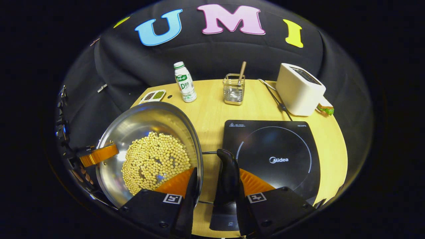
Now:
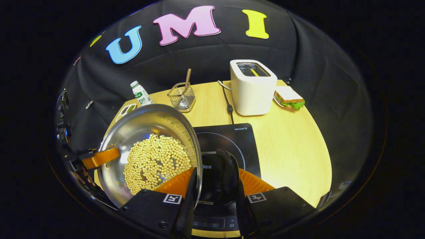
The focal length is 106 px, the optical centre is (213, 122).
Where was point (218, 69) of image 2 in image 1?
[258, 67]
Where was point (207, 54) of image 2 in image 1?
[249, 52]
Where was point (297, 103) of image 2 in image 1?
[329, 110]
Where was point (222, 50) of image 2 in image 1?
[264, 50]
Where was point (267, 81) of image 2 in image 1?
[319, 88]
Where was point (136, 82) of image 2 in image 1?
[181, 63]
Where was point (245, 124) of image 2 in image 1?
[302, 122]
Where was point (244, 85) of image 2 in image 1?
[303, 88]
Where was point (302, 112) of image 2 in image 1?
[331, 117]
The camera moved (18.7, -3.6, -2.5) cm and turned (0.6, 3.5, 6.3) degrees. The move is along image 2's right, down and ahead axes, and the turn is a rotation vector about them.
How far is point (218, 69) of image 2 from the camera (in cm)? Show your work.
Match in image 1: (258, 67)
Lens distortion: too large to triangulate
Depth ≈ 68.1 cm
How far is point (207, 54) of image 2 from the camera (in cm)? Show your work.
Match in image 1: (249, 52)
Lens distortion: too large to triangulate
Depth ≈ 58.1 cm
